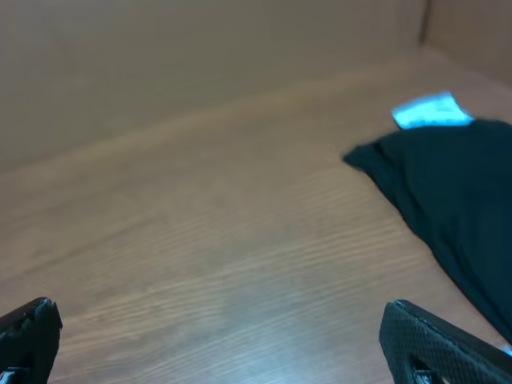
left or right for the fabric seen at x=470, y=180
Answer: right
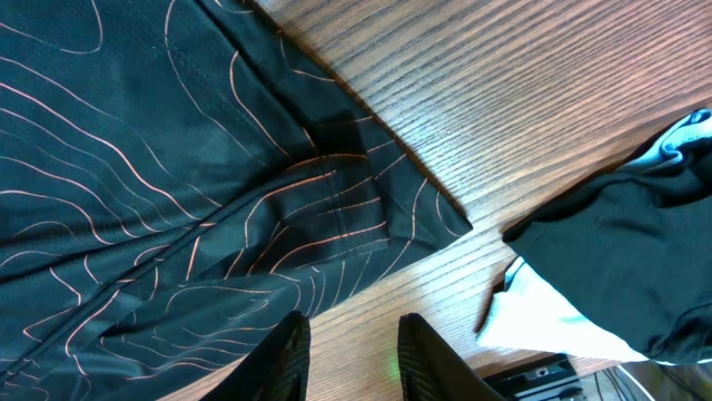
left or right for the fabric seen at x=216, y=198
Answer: left
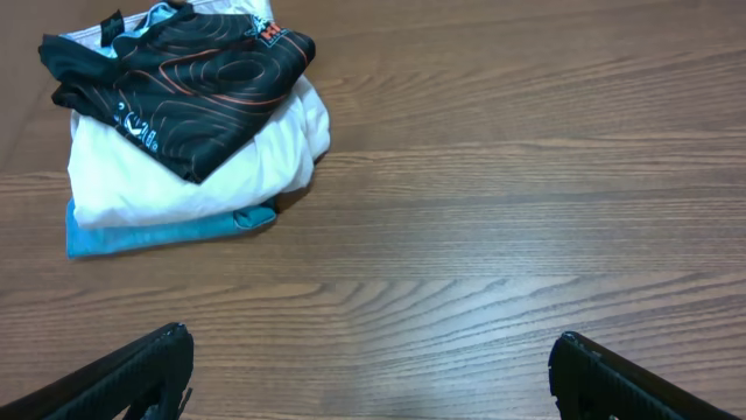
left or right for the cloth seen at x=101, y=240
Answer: left
